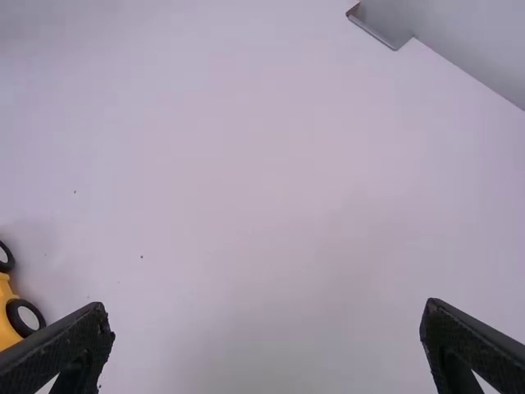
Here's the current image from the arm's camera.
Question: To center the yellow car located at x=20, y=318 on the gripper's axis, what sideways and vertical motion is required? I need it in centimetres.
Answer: Left 13.6 centimetres, then down 6.4 centimetres.

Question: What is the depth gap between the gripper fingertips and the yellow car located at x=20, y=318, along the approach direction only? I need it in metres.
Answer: ~0.061 metres.

